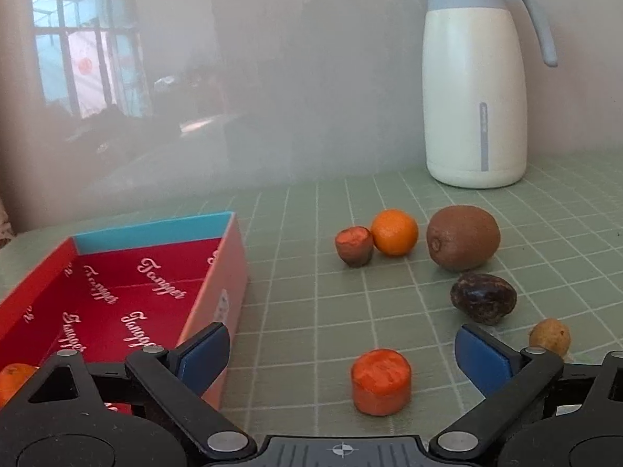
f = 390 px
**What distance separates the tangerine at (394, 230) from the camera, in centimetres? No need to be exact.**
Its depth is about 31 centimetres.

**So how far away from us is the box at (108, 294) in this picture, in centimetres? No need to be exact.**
About 31 centimetres from the camera.

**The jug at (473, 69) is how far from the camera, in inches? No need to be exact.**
Its depth is about 15 inches.

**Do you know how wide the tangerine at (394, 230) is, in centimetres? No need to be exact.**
The tangerine at (394, 230): about 4 centimetres.

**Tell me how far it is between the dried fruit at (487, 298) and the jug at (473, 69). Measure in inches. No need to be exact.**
Roughly 11 inches.

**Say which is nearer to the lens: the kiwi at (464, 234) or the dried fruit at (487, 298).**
The dried fruit.

